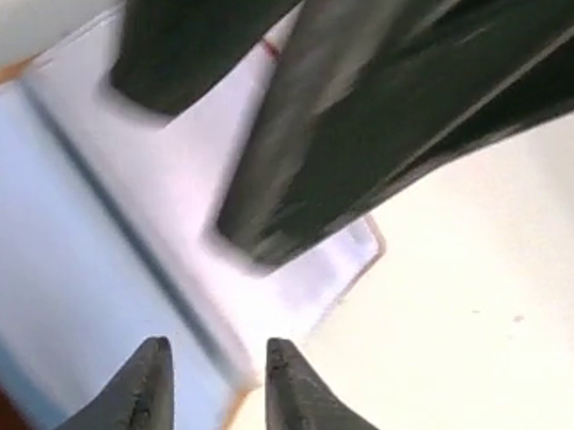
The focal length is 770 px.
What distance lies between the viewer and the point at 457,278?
11.01 inches

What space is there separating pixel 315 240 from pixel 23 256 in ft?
0.24

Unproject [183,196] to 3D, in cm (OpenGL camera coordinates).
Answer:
(-2.6, 0.4, -18.8)

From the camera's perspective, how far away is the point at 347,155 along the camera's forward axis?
3.45 inches

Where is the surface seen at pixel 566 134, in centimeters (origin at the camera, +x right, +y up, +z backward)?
(12.3, 3.5, -35.2)

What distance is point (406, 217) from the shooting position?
0.883 feet

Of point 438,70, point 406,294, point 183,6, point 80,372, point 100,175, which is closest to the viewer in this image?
point 438,70

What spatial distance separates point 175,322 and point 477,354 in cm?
14.1

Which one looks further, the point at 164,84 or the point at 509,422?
the point at 509,422

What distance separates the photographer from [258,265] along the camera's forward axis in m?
0.10

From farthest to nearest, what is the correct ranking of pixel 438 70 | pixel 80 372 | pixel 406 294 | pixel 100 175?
pixel 406 294 > pixel 100 175 > pixel 80 372 > pixel 438 70

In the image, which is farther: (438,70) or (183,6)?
(183,6)

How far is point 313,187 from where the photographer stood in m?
0.09

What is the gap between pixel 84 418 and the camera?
0.322 ft

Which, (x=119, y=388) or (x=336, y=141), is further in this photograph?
(x=119, y=388)

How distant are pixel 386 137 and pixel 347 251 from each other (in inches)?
5.79

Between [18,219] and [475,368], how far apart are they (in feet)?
0.60

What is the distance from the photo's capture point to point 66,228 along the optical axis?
0.16 metres

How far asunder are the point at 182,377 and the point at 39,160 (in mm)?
57

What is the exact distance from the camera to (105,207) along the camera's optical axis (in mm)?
169

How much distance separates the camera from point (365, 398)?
0.24 meters

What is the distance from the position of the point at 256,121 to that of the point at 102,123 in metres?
0.10

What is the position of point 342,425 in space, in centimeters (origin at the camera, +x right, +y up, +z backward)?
(0.7, -2.7, -9.9)
